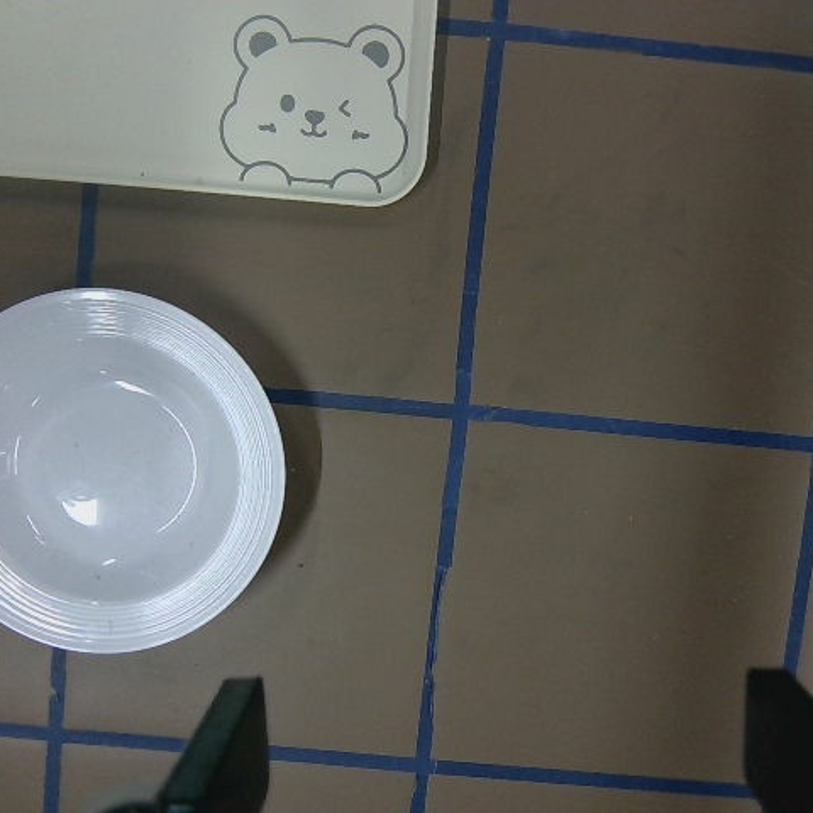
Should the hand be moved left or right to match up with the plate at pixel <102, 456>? Left
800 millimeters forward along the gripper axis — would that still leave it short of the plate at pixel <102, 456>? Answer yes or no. No
